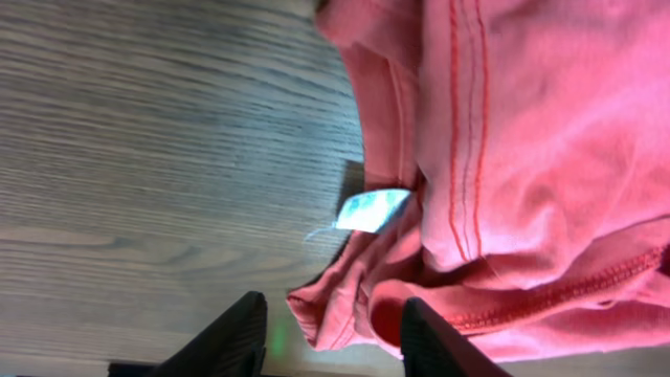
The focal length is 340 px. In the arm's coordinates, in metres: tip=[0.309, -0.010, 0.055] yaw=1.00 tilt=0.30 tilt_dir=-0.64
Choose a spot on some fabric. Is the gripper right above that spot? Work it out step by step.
Fabric: pixel (513, 88)
Spot straight below the gripper: (338, 164)
Offset right in the picture ≈ 0.054 m
Offset up in the picture ≈ 0.042 m
Picture right, in the arm's axes = (cos(yaw), sin(yaw)) = (cos(1.00), sin(1.00)) = (0.540, 0.841)
Picture up, in the arm's axes = (-sin(yaw), cos(yaw)) = (-0.841, 0.540)
Move = offset right * picture right + offset up * picture up = 0.054 * (0.540, 0.841) + 0.042 * (-0.841, 0.540) = (-0.006, 0.068) m
Target = tip + move = (0.309, -0.010) + (-0.006, 0.068) = (0.303, 0.058) m
Distance to move = sqrt((-0.006)^2 + 0.068^2) = 0.068 m
Lined up (within 0.02 m)? 0.068 >= 0.02, so no
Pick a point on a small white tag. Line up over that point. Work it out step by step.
Small white tag: pixel (371, 207)
Spot straight below the gripper: (338, 164)
Offset right in the picture ≈ 0.015 m
Offset up in the picture ≈ -0.022 m
Picture right, in the arm's axes = (cos(yaw), sin(yaw)) = (cos(1.00), sin(1.00)) = (0.540, 0.841)
Picture up, in the arm's axes = (-sin(yaw), cos(yaw)) = (-0.841, 0.540)
Move = offset right * picture right + offset up * picture up = 0.015 * (0.540, 0.841) + (-0.022) * (-0.841, 0.540) = (0.027, 0.001) m
Target = tip + move = (0.309, -0.010) + (0.027, 0.001) = (0.336, -0.009) m
Distance to move = sqrt(0.027^2 + 0.001^2) = 0.027 m
Already lined up (within 0.02 m)? 0.027 >= 0.02, so no
